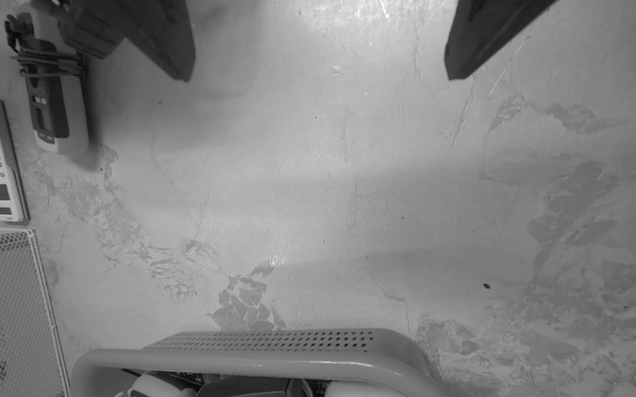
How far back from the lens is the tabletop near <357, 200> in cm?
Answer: About 23.0cm
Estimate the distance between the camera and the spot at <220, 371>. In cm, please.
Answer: About 18.0cm
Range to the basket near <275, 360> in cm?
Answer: About 16.5cm
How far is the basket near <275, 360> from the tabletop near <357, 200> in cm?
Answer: About 13.1cm
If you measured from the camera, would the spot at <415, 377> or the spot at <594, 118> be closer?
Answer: The spot at <415, 377>
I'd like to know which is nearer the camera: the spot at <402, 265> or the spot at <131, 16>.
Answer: The spot at <131, 16>
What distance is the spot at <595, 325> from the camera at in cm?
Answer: About 18.3cm
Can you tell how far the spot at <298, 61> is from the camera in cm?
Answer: About 23.2cm
